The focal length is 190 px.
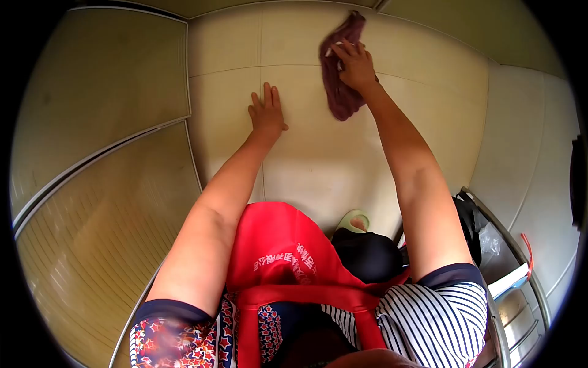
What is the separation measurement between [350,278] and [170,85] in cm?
79.6

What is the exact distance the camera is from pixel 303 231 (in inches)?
16.09

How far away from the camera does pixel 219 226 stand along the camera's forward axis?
253mm

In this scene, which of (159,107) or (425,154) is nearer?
(425,154)

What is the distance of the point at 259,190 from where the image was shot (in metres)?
0.62

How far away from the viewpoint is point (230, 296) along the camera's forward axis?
25.1cm

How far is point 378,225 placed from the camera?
1.998ft

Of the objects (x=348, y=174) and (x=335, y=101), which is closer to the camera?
(x=335, y=101)

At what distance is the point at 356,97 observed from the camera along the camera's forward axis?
433mm

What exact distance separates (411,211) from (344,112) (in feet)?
1.08

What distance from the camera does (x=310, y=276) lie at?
380 mm

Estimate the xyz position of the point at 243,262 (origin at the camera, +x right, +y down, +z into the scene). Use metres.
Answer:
(-0.117, 0.166, 0.361)

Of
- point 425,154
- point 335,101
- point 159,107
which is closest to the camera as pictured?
point 425,154

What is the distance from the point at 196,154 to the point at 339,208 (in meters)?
0.52

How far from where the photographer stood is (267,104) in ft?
1.48

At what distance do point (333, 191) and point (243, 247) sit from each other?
330mm

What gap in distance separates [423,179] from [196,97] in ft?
2.22

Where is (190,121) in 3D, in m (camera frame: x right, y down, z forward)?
(-0.371, -0.212, 0.544)

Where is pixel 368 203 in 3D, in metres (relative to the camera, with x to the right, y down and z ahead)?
(0.229, 0.067, 0.585)

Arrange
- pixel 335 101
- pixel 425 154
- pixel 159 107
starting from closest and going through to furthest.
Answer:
pixel 425 154
pixel 335 101
pixel 159 107

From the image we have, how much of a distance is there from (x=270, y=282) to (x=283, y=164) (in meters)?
0.34

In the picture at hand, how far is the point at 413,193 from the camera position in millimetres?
238
